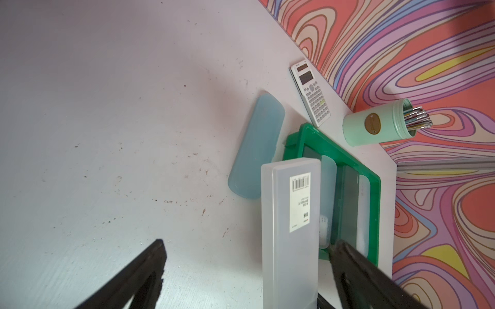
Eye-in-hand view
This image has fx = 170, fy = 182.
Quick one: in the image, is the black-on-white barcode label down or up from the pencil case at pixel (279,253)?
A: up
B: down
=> A: up
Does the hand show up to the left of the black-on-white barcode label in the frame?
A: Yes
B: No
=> A: Yes
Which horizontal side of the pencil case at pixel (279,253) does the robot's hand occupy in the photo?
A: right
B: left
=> B: left
